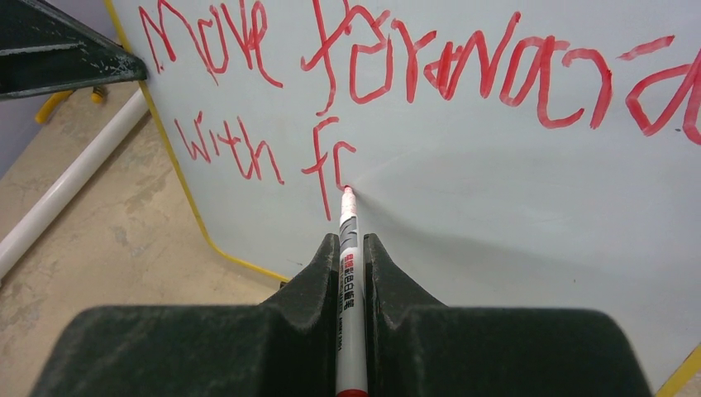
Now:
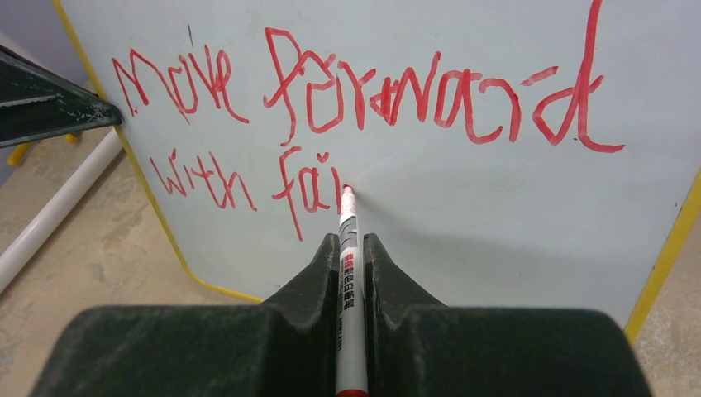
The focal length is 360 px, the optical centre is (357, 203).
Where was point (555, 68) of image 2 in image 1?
[670, 38]
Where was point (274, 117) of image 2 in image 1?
[311, 83]
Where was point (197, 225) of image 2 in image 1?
[220, 195]
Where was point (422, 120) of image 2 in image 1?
[484, 95]
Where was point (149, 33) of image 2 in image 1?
out of view
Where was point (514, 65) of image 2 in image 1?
[614, 33]
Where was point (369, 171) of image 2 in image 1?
[414, 151]
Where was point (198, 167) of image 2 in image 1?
[225, 133]
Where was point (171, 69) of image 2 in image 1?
[201, 22]
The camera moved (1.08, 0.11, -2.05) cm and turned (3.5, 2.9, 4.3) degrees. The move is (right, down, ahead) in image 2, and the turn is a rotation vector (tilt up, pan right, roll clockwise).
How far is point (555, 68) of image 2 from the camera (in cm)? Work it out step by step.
In image 1: (670, 38)
Lens distortion: small
Corrected for the turn = (670, 38) rotated by (-3.5, -2.9, -4.3) degrees = (620, 49)
Disparity in x = 620 - 555 = 65 px
Pixels from centre = 620 - 357 = 263 px
Depth = (focal length * move right - pixels from centre * move ahead) / disparity = (360 * 1.08 - 263 * (-2.05)) / 65 = (388.8 - (-539.15)) / 65 = 927.95 / 65 = 14.3 cm
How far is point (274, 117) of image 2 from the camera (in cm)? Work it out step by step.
In image 1: (311, 83)
Lens distortion: small
Corrected for the turn = (311, 83) rotated by (-3.5, -2.9, -4.3) degrees = (285, 110)
Disparity in x = 285 - 274 = 11 px
Pixels from centre = 285 - 357 = -72 px
Depth = (focal length * move right - pixels from centre * move ahead) / disparity = (360 * 1.08 - (-72) * (-2.05)) / 11 = (388.8 - 147.6) / 11 = 241.2 / 11 = 21.9 cm
